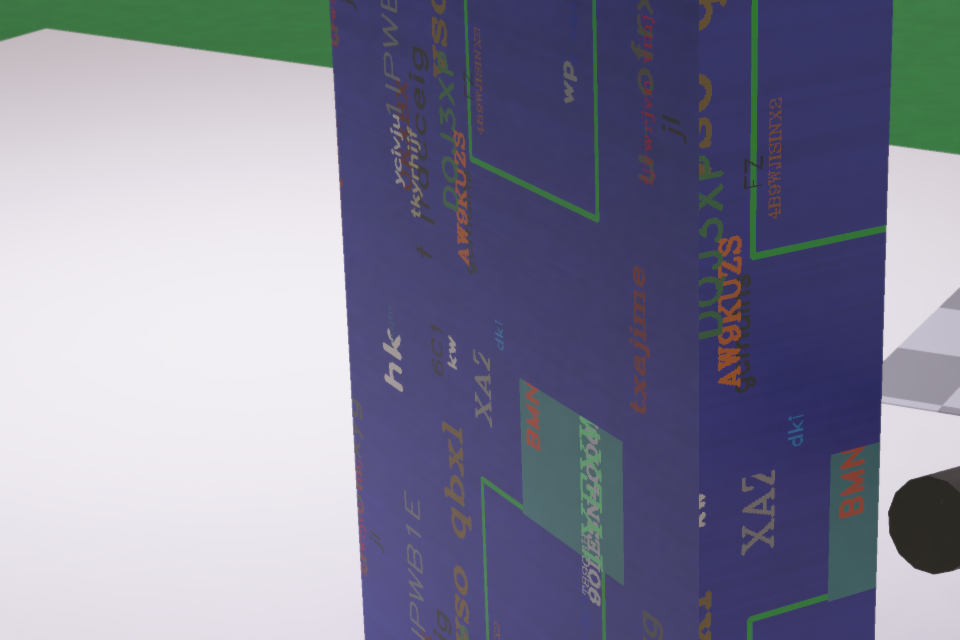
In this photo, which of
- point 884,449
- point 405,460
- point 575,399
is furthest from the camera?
point 884,449

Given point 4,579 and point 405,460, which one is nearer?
point 405,460

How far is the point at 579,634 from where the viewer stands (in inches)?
23.64

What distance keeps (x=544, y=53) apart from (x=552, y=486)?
115 millimetres

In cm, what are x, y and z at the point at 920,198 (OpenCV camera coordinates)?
(22.7, -6.3, 118.9)

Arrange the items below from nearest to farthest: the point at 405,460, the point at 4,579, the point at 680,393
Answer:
the point at 680,393 < the point at 405,460 < the point at 4,579

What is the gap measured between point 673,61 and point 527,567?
0.557ft

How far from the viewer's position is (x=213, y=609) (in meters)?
0.777

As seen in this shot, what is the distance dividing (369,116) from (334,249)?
488 mm

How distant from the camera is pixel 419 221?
63.9 centimetres

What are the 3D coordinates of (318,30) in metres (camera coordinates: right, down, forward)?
(-0.372, -0.667, 5.318)

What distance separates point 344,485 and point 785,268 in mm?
372

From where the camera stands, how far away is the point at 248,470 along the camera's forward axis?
887 millimetres

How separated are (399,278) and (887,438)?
0.304 m

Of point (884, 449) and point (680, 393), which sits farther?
point (884, 449)

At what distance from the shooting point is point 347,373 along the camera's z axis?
3.217 ft

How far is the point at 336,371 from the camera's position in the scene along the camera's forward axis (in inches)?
38.71

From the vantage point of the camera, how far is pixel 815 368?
1.768 feet

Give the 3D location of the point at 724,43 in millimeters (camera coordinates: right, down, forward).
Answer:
(53, -60, 500)

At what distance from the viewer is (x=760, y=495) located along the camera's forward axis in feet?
1.778

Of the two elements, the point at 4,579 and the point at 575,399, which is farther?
the point at 4,579

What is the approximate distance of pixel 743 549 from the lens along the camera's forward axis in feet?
1.786

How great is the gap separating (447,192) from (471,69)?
40 mm
